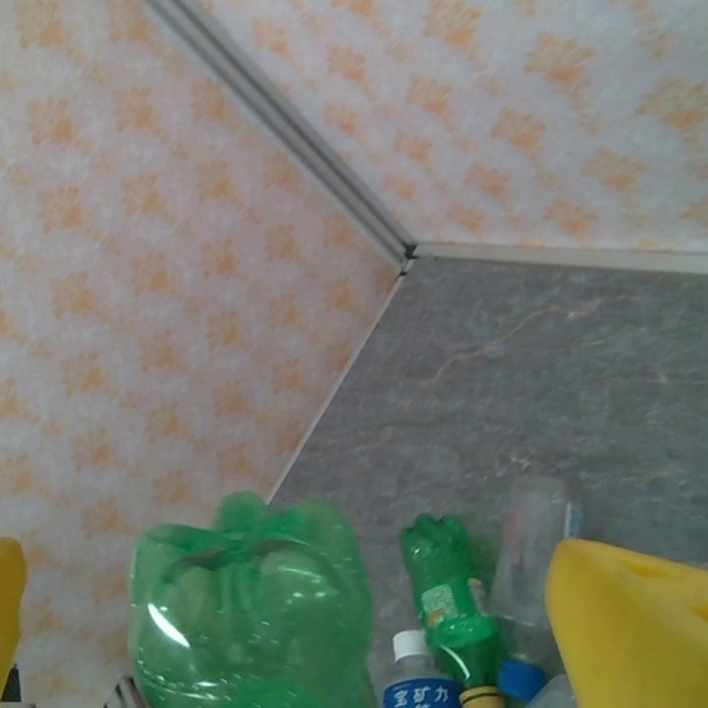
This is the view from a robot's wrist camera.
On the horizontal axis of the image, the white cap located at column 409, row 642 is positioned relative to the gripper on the right.
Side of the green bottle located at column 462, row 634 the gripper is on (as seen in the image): left
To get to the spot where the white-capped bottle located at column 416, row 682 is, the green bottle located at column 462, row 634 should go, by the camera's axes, 0.036 m left, 0.035 m down and 0.002 m back.
